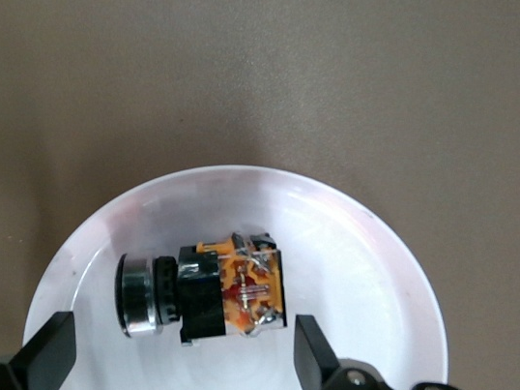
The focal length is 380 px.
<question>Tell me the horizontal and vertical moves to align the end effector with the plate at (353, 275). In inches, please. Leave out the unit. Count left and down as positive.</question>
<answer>(-2.9, -0.8)</answer>
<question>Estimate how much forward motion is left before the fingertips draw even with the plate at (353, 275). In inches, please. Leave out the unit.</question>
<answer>0.2</answer>
